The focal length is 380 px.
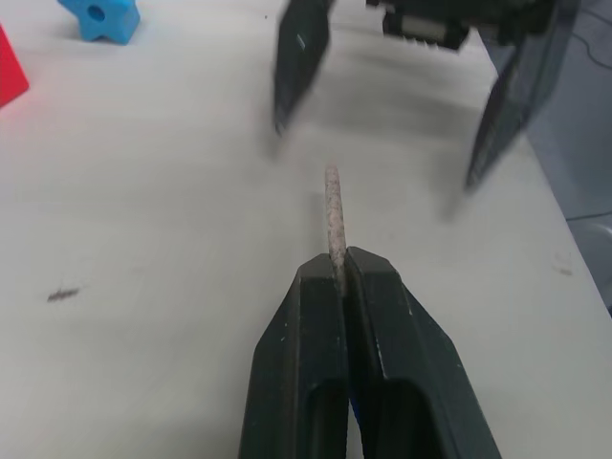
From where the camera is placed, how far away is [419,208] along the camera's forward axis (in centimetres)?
14.6

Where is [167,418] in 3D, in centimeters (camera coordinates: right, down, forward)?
(-3.4, 4.7, 9.2)

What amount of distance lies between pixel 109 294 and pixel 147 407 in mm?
35

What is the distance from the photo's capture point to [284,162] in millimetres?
150

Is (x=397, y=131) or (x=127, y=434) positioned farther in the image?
(x=397, y=131)

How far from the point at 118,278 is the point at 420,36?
15.2 centimetres

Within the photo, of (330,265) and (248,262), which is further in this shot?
(248,262)

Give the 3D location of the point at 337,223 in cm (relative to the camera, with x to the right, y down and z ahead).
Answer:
(0.9, -0.2, 11.4)

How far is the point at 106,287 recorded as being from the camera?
0.362 feet

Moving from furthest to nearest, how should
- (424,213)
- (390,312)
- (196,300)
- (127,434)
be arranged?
1. (424,213)
2. (196,300)
3. (127,434)
4. (390,312)

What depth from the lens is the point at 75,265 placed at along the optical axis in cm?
11.3

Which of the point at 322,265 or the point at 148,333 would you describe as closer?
the point at 322,265

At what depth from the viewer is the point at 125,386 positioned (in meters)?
0.095

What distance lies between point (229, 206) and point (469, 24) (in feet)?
0.384

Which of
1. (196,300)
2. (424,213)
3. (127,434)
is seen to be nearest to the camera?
(127,434)

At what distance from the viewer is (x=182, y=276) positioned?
115mm

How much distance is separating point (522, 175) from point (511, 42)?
0.058m

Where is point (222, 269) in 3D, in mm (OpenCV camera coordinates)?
(-26, 13, 118)

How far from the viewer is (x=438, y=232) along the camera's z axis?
0.140 meters

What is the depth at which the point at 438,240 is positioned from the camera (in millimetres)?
138

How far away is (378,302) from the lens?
68mm

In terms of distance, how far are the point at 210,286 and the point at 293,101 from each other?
0.071m
